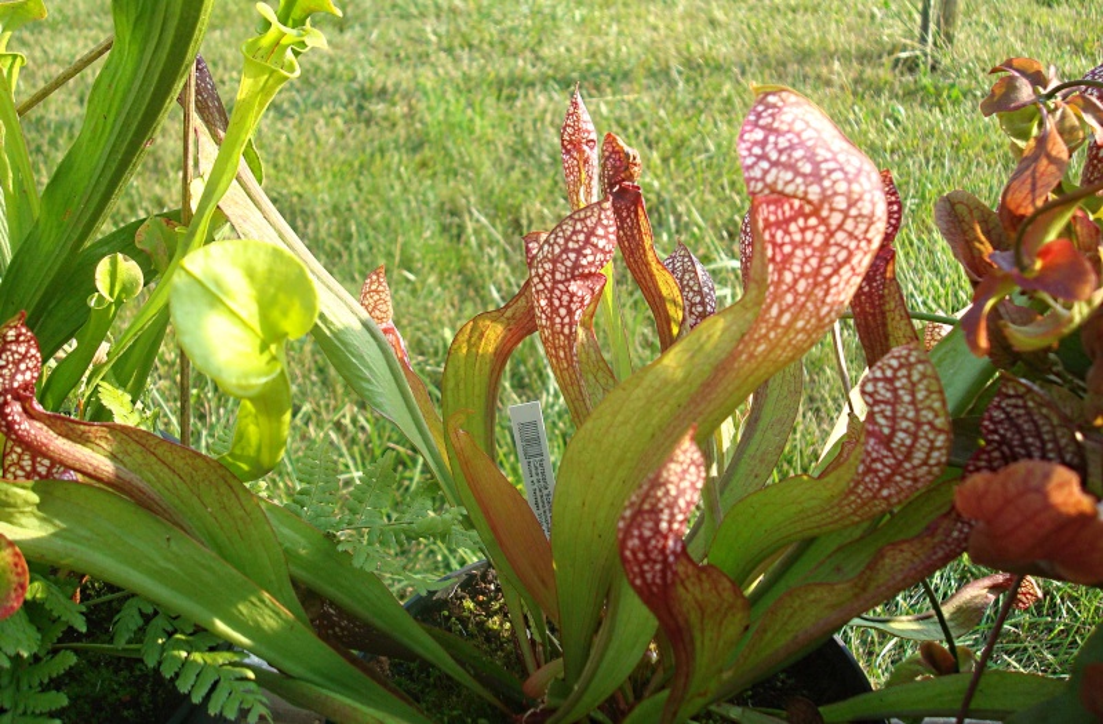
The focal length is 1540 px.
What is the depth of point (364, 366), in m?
0.822
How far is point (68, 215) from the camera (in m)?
0.835
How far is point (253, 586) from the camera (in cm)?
71.9
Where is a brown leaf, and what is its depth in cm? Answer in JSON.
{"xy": [1034, 175], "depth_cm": 69.6}
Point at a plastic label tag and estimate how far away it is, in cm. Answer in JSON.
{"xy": [534, 459], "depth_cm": 85.5}
